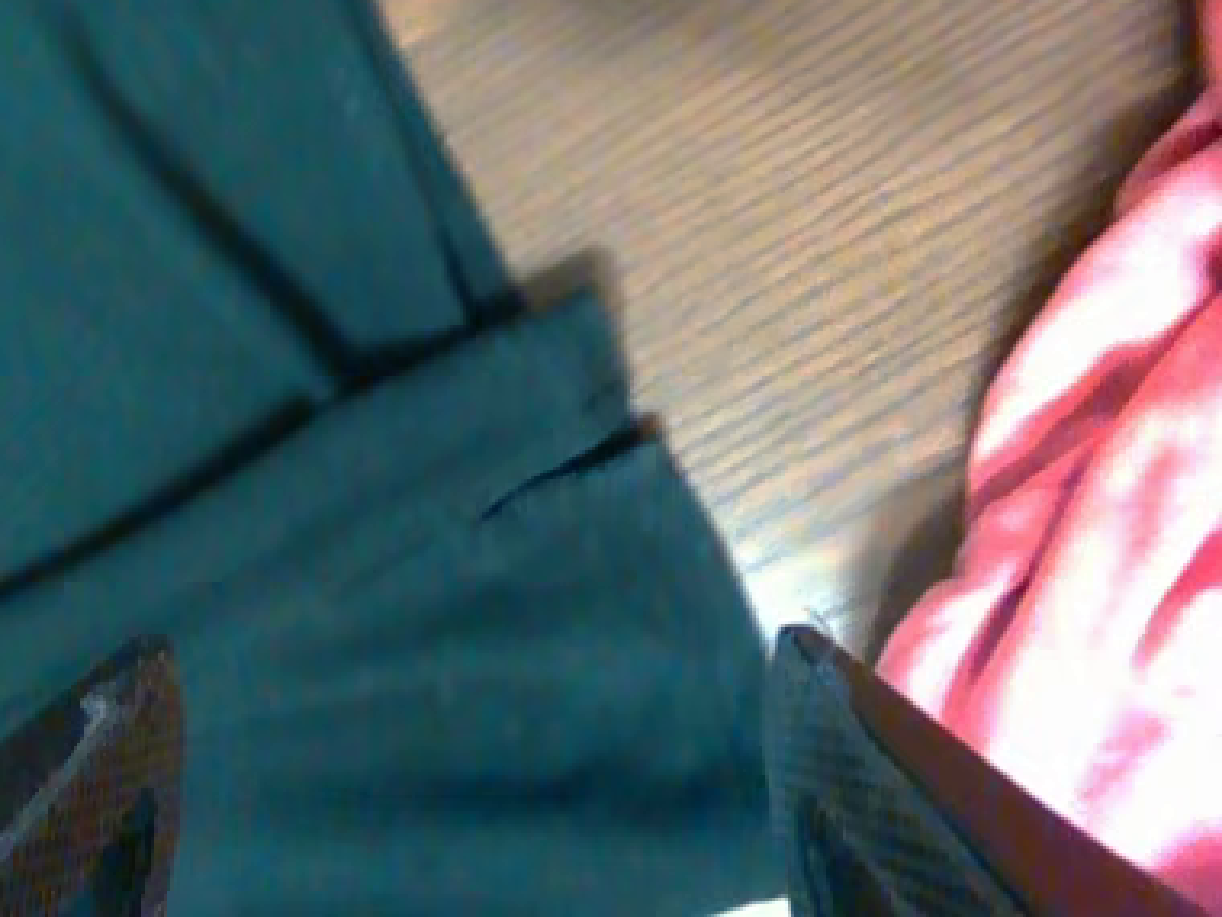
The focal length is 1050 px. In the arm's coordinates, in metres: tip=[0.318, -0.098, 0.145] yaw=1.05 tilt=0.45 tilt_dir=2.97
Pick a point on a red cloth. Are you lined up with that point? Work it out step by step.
Red cloth: pixel (1201, 645)
Spot straight below the gripper: (576, 472)
Offset right in the picture: about 0.130 m
Offset up in the picture: about -0.030 m
Picture right, in the arm's axes = (cos(yaw), sin(yaw)) = (cos(1.05), sin(1.05)) = (0.498, 0.867)
Picture up, in the arm's axes = (-sin(yaw), cos(yaw)) = (-0.867, 0.498)
Move = offset right * picture right + offset up * picture up = 0.130 * (0.498, 0.867) + (-0.030) * (-0.867, 0.498) = (0.091, 0.098) m
New position = tip + move = (0.318, -0.098) + (0.091, 0.098) = (0.409, 0.000) m
Distance to move = sqrt(0.091^2 + 0.098^2) = 0.134 m
Lined up (within 0.02 m)? 0.134 >= 0.02, so no
